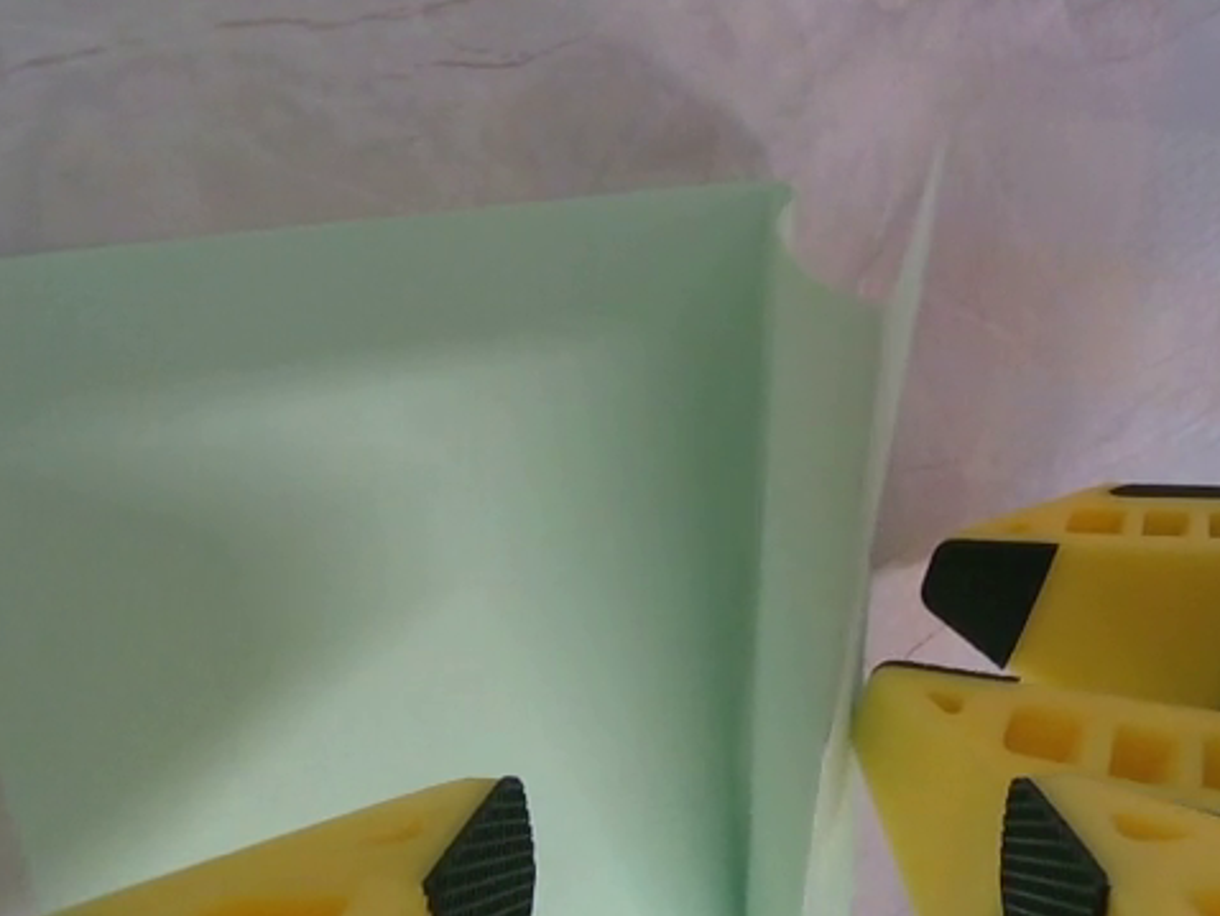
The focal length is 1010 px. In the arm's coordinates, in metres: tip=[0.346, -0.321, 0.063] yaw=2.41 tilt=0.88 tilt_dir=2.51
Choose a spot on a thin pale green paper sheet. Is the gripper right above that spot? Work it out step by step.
Thin pale green paper sheet: pixel (343, 516)
Where the gripper would land: (483, 666)
Offset right in the image ~ -0.014 m
Offset up in the image ~ 0.025 m
Image right, in the arm's axes = (cos(yaw), sin(yaw)) = (cos(2.41), sin(2.41)) = (-0.744, 0.668)
Image up, in the arm's axes = (-sin(yaw), cos(yaw)) = (-0.668, -0.744)
Move = offset right * image right + offset up * image up = -0.014 * (-0.744, 0.668) + 0.025 * (-0.668, -0.744) = (-0.006, -0.028) m
Goal = tip + move = (0.346, -0.321) + (-0.006, -0.028) = (0.340, -0.349) m
Distance to move = sqrt((-0.006)**2 + (-0.028)**2) = 0.029 m
Lined up (within 0.02 m)? 0.029 >= 0.02, so no
